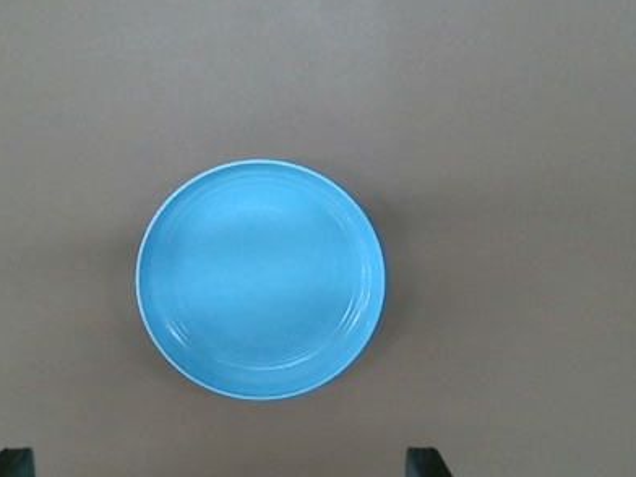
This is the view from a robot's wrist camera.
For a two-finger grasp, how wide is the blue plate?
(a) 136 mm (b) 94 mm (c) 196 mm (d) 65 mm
(c) 196 mm
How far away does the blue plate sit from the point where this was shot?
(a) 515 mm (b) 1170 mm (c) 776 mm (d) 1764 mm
(a) 515 mm
